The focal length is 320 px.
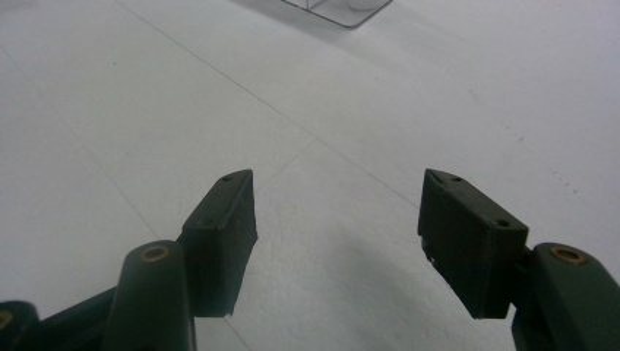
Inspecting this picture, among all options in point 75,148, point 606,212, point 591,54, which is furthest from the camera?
point 591,54

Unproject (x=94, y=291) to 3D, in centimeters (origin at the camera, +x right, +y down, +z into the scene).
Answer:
(-9.3, 5.1, 13.7)

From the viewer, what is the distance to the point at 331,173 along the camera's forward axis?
165mm

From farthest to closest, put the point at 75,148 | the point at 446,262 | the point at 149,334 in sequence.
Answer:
the point at 75,148
the point at 446,262
the point at 149,334

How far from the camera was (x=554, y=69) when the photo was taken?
7.97 inches

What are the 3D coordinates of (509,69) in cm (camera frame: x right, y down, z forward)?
(12.9, -6.8, 20.4)

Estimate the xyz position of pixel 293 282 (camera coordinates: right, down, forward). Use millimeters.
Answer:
(-7, 46, 135)

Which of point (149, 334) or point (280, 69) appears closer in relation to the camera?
point (149, 334)

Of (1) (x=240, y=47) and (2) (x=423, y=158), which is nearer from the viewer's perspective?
(2) (x=423, y=158)

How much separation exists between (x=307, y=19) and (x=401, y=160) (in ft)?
0.472

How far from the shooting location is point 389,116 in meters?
0.185

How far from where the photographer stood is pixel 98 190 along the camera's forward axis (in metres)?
0.165

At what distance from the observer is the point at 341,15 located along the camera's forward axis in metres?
0.244

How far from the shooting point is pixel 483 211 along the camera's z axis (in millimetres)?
74

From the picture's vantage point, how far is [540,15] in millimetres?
235

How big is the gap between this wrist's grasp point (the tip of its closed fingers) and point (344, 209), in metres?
0.043

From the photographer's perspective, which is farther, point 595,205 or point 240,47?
point 240,47

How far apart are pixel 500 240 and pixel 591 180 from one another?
0.134m

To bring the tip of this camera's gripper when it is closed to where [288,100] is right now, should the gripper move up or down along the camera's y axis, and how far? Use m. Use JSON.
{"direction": "up", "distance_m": 0.053}

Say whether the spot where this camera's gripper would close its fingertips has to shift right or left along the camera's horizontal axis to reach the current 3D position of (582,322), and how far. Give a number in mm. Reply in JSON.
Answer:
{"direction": "right", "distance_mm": 34}

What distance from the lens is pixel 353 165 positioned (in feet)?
0.549

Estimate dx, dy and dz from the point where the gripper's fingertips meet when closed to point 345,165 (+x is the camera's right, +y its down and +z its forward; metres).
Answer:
(0.010, -0.011, 0.055)

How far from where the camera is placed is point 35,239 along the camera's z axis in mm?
151

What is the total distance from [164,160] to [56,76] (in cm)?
12.4

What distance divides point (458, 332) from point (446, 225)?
64 mm

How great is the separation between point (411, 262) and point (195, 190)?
0.110 meters

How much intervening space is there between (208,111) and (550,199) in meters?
0.189
